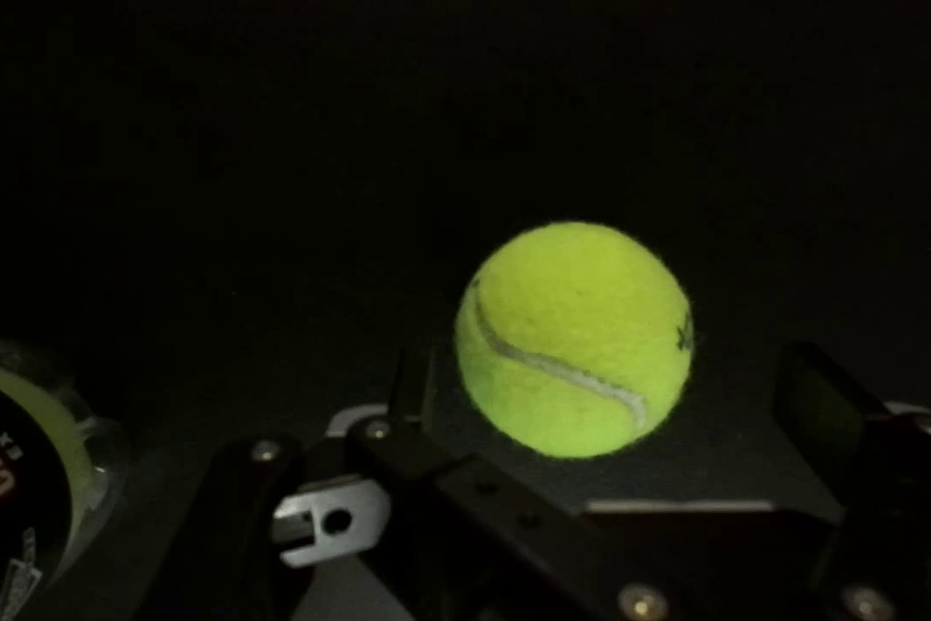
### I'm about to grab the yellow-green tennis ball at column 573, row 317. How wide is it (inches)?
2.5 inches

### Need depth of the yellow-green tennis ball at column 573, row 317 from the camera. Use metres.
0.155 metres

